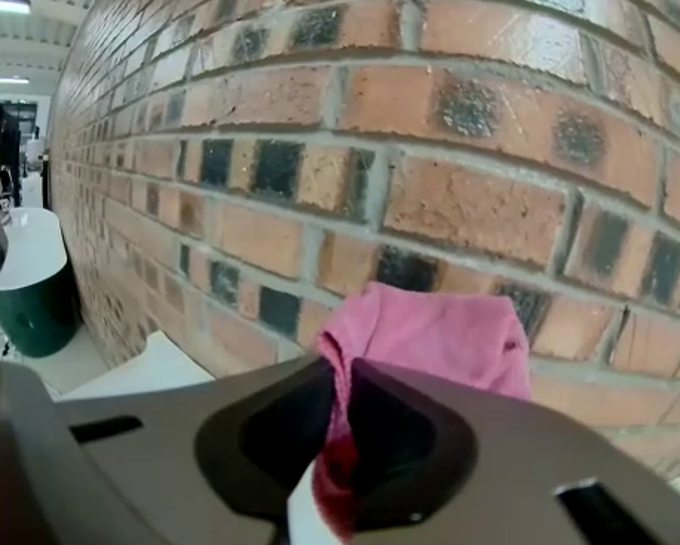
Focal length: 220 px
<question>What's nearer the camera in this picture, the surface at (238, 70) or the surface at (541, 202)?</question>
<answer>The surface at (541, 202).</answer>
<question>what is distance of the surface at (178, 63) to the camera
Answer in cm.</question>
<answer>17.0 cm.</answer>
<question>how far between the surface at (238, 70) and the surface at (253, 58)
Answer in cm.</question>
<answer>1.9 cm.</answer>
